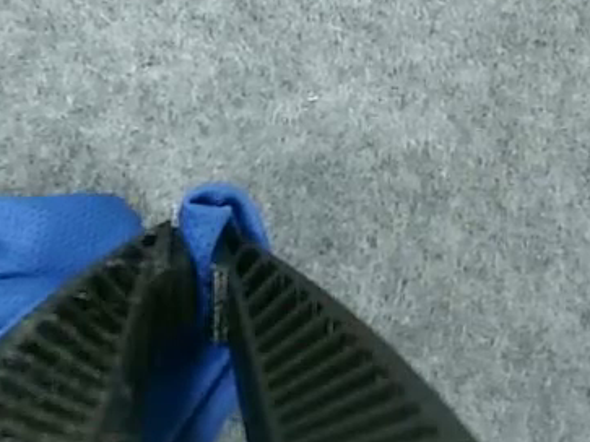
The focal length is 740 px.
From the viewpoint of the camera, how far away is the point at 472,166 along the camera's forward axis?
187 mm

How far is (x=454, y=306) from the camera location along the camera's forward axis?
182 millimetres

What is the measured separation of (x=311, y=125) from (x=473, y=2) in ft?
0.19

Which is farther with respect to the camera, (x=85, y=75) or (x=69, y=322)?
(x=85, y=75)

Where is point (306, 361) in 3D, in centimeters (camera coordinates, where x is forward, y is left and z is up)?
(10.3, -0.1, -1.9)

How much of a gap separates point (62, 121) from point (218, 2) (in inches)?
1.83

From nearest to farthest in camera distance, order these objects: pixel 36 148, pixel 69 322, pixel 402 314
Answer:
1. pixel 69 322
2. pixel 36 148
3. pixel 402 314

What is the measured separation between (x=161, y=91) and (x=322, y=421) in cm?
9.7

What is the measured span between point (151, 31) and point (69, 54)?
0.77 inches

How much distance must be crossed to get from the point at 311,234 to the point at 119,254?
0.193 feet

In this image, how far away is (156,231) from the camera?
0.14 meters

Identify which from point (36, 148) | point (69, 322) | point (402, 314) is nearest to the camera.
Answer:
point (69, 322)

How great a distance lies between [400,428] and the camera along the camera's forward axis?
91 mm

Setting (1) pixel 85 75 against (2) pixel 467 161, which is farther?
(2) pixel 467 161

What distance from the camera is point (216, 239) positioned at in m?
0.14

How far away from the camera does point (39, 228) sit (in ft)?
0.46

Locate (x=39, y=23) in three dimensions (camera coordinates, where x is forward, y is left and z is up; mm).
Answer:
(159, 57, 44)

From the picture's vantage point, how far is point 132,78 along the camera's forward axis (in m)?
0.16

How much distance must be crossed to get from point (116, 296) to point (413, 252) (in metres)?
0.09

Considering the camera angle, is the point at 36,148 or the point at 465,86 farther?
the point at 465,86

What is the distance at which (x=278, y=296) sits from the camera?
0.12 metres

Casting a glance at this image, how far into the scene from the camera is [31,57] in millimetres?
158

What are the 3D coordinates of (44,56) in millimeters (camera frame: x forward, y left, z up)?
(159, 56, 37)
